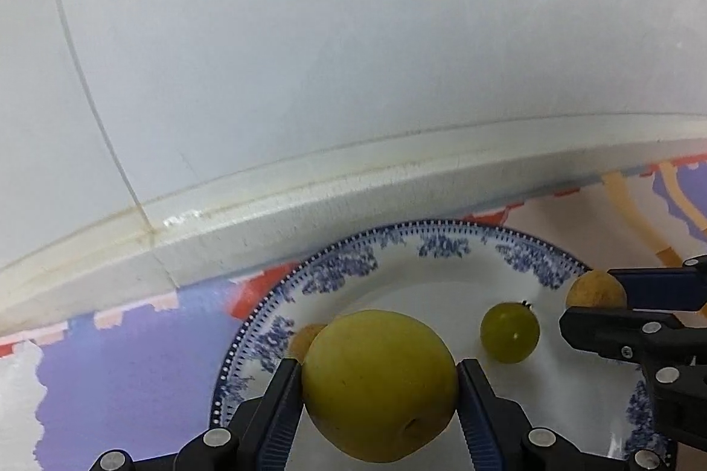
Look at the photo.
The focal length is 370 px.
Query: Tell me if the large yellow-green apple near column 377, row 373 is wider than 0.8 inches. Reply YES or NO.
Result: YES
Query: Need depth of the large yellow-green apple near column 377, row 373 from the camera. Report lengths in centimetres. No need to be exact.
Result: Maybe 10 centimetres.
